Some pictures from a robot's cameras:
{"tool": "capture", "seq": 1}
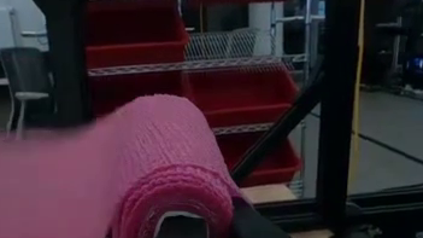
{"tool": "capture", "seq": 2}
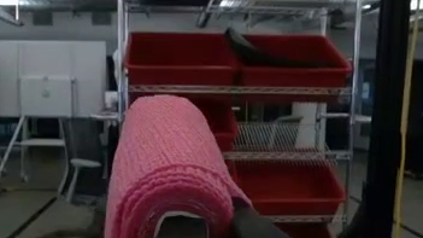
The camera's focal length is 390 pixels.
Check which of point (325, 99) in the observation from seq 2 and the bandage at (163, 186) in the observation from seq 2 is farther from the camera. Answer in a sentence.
Point (325, 99) in the observation from seq 2 is the more distant one.
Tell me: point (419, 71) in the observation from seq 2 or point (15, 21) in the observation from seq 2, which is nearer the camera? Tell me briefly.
Point (15, 21) in the observation from seq 2, it seems.
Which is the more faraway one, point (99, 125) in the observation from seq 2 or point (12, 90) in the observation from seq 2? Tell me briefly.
Probably point (12, 90) in the observation from seq 2.
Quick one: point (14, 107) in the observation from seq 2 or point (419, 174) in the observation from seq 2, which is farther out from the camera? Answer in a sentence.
Point (419, 174) in the observation from seq 2 is further.
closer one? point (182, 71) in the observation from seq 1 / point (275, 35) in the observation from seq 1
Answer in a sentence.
Point (182, 71) in the observation from seq 1 sits closer.
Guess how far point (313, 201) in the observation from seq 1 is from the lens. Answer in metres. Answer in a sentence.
I'd say 0.65 m.
